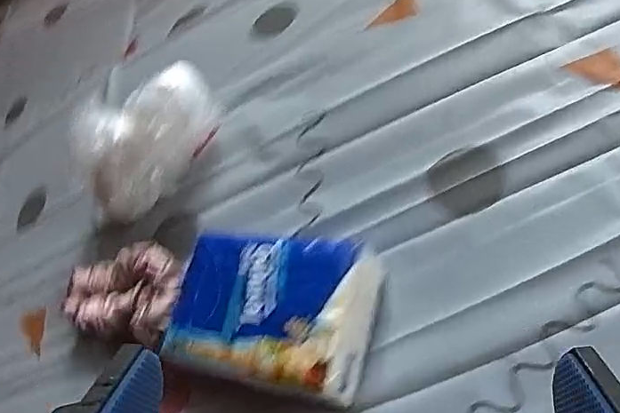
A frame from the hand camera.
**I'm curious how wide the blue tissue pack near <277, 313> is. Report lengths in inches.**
Maybe 2.0in.

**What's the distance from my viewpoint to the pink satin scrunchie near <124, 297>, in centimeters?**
22.2cm or so.

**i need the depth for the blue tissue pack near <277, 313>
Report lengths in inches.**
6.9in.

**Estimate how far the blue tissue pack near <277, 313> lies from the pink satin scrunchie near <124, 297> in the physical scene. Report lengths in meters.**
The distance is about 0.089m.

